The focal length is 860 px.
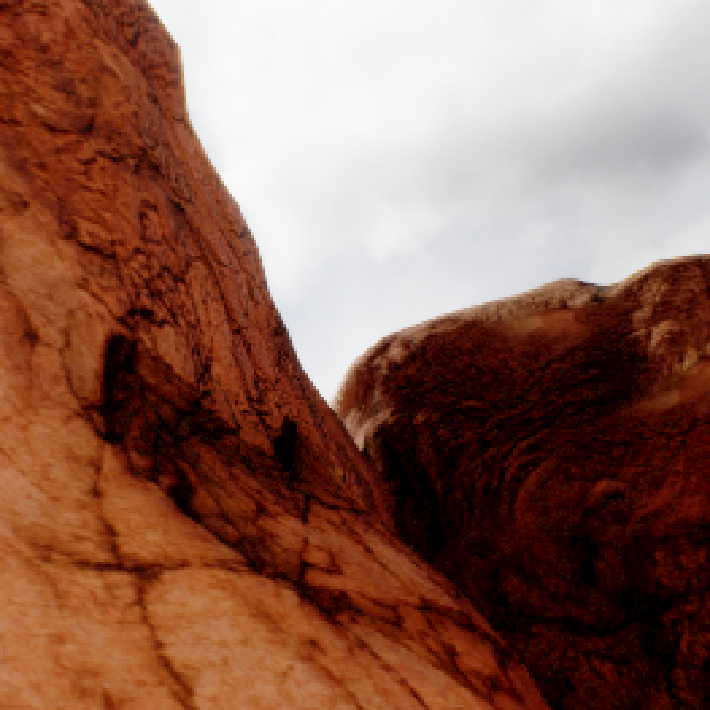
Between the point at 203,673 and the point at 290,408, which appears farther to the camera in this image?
the point at 290,408

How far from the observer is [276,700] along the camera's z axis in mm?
5532

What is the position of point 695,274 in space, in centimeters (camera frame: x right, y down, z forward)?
(723, -168, 1963)

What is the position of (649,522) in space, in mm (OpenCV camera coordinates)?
(5413, 3177, 16600)

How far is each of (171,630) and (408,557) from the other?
4.32m

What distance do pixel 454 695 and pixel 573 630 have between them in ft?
34.7

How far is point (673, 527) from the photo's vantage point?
53.8ft

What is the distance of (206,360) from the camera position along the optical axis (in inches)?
391

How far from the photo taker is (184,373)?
917cm

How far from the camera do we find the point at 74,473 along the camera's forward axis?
6.46 m

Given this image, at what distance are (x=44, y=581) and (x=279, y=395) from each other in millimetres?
6820

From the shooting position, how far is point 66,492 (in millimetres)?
6252

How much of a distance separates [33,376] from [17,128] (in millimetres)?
3350

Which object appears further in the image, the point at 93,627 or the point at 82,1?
the point at 82,1

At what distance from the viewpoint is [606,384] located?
19095 mm

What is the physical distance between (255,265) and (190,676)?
10.1 m

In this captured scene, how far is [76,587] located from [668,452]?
14112 mm

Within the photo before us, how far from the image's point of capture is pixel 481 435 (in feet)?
62.3

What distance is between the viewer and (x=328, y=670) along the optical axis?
605 centimetres

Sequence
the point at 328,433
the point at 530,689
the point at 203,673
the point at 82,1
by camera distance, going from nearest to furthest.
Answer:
the point at 203,673, the point at 530,689, the point at 82,1, the point at 328,433

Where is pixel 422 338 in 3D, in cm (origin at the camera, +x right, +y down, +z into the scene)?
(154, -33, 2123)

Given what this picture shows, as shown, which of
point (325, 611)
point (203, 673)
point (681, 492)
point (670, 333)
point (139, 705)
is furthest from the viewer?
point (670, 333)

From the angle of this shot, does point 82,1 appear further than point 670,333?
No
